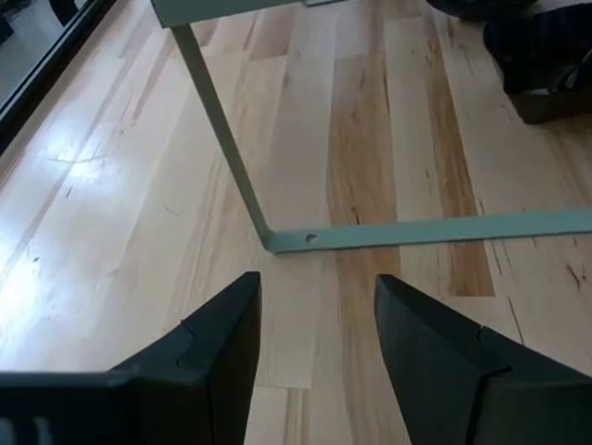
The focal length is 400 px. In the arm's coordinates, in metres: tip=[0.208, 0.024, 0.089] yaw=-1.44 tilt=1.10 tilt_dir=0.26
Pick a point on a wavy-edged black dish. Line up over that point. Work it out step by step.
Wavy-edged black dish: pixel (581, 59)
Going straight down, the gripper lands at: (363, 411)
Gap right in the picture ≈ 0.176 m
Gap up in the picture ≈ 0.206 m
Picture right, in the arm's axes = (cos(yaw), sin(yaw)) = (cos(-1.44), sin(-1.44)) = (0.130, -0.991)
Picture up, in the arm's axes = (-sin(yaw), cos(yaw)) = (0.991, 0.130)
Move = gap right × picture right + gap up × picture up = 0.176 × (0.130, -0.991) + 0.206 × (0.991, 0.130) = (0.227, -0.148) m
Goal = tip + move = (0.208, 0.024) + (0.227, -0.148) = (0.435, -0.124) m
Distance to move = √(0.227² + (-0.148)²) = 0.271 m
Lined up before moving (within 0.02 m)? 0.271 ≥ 0.02, so no
